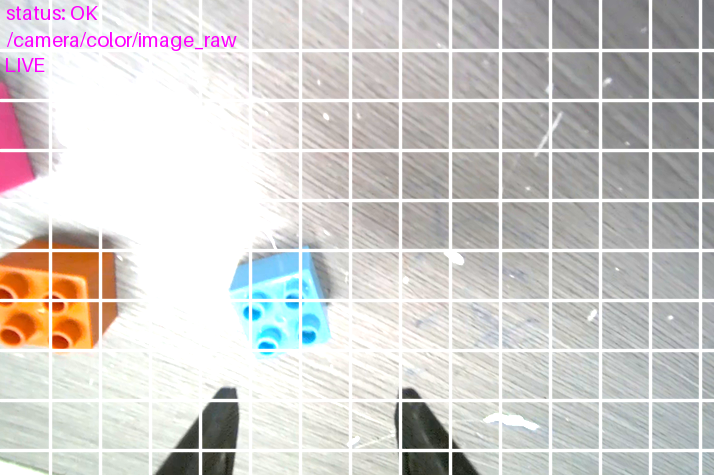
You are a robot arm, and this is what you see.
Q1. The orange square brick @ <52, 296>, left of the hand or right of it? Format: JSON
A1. {"estimate": "left"}

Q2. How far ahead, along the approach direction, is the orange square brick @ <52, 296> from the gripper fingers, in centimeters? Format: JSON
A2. {"estimate_cm": 2.7}

